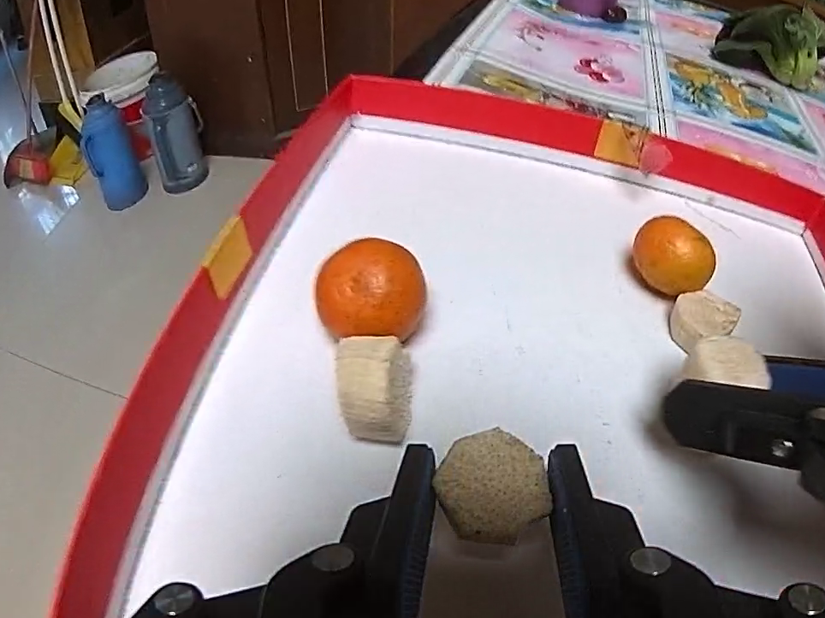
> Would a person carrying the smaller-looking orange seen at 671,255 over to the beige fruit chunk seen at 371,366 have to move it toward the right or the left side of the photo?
left
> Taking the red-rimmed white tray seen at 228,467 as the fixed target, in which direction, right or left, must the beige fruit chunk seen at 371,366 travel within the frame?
left
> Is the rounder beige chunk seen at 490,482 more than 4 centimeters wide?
no
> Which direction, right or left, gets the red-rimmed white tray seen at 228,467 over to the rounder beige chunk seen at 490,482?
right
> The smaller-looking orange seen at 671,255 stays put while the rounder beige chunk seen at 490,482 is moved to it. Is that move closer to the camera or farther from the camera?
farther
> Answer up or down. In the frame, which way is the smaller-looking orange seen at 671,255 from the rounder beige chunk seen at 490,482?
up
